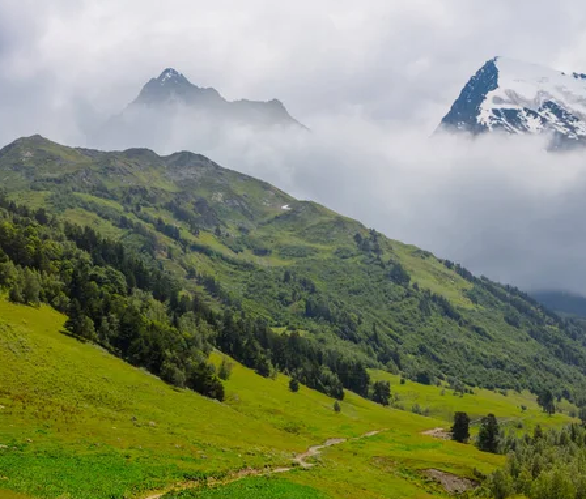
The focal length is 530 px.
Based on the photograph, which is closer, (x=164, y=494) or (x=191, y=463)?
(x=164, y=494)

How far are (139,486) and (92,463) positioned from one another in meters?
8.78

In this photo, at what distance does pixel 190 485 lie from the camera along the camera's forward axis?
58.6 meters

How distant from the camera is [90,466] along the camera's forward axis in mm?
55873

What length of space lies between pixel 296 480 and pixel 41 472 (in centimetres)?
3272

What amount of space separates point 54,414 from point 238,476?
1157 inches

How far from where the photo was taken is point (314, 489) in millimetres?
64423

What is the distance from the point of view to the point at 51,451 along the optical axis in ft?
196

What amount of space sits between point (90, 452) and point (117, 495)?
19.3m

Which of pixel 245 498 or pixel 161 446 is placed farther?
pixel 161 446

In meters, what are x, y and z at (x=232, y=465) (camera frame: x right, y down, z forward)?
(-8.30, 29.34, 74.43)

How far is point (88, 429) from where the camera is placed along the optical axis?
2995 inches

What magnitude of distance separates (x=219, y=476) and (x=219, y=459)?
1261cm

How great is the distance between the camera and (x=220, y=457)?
79.0 metres

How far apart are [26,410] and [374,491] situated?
168ft

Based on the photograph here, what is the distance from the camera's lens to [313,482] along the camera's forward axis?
70708mm

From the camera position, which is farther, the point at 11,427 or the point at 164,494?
the point at 11,427

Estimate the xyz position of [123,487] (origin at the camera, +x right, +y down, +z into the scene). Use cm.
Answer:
(-1534, 2150, 4950)

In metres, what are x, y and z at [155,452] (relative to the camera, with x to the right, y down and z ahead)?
(-18.35, 26.88, 72.42)

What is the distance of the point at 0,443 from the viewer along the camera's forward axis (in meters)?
59.2

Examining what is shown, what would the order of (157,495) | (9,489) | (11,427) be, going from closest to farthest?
(9,489) < (157,495) < (11,427)

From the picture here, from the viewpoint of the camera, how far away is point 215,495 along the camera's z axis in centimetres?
5091

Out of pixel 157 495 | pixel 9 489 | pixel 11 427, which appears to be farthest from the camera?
pixel 11 427
